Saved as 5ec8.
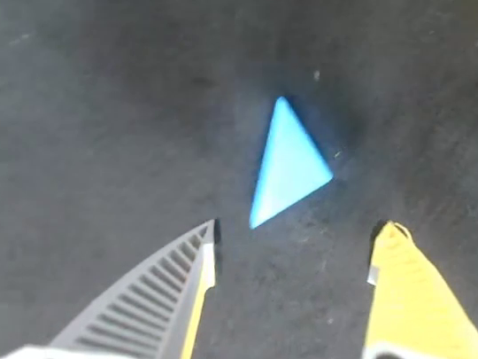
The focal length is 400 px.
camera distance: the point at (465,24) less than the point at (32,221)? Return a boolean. True
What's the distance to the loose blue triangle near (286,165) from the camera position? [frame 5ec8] Depth: 138 millimetres.
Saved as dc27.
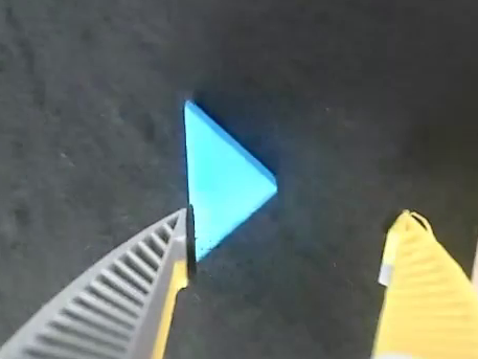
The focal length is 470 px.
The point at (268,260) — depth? Roughly 145 millimetres.
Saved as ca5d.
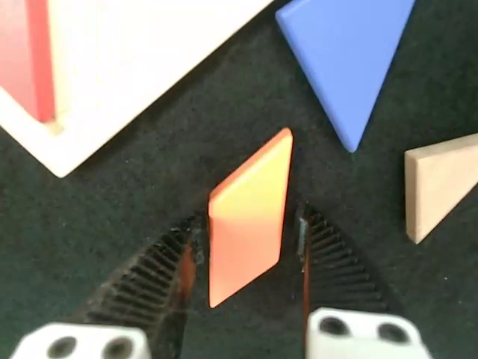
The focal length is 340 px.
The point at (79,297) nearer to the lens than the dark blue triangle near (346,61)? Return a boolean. False
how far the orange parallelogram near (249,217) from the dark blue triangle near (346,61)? Looks like 58 millimetres.
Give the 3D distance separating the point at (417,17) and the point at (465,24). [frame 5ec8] They're about 16 millimetres apart.
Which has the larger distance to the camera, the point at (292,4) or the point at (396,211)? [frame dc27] The point at (396,211) is the more distant one.
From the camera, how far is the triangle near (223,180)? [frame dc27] It's about 119 millimetres away.
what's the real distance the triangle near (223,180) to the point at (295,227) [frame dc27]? Approximately 32 millimetres.
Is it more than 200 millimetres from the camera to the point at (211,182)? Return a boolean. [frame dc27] False
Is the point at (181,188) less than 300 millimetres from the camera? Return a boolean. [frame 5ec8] True
